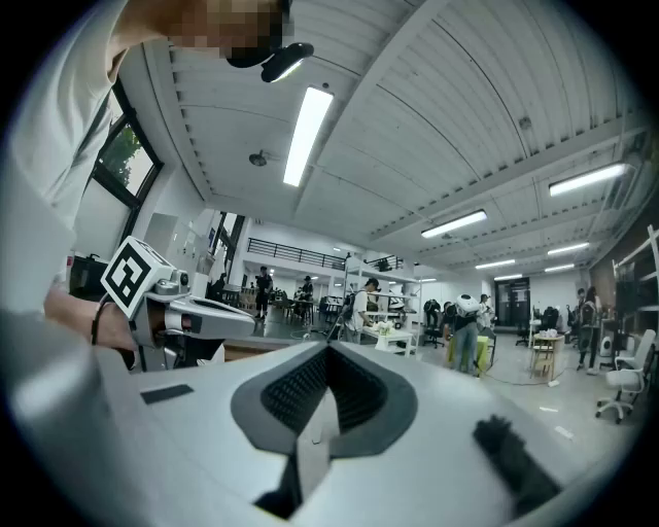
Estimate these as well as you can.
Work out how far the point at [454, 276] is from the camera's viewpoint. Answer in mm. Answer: Its depth is about 4531 millimetres.
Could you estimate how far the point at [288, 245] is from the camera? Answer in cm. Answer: I'd say 474.4 centimetres.
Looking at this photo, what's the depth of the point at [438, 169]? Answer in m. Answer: It's about 1.625 metres away.
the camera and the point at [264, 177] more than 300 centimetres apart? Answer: No.
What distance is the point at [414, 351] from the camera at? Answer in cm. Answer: Estimated at 340.2 centimetres.
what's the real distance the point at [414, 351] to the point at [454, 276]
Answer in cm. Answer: It's about 300.1 centimetres.
